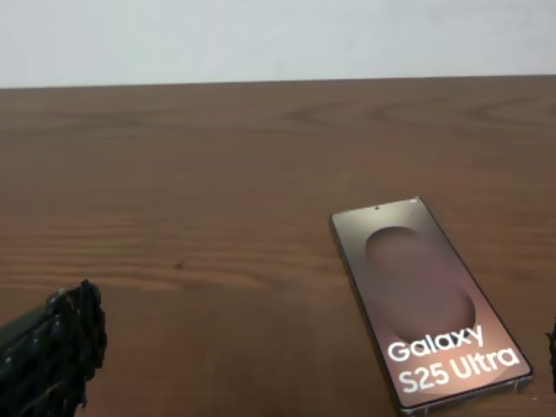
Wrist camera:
In 3D, how far are the fingertips from the phone at column 448, row 350 (meters)? Leave out the unit.
=> 0.189
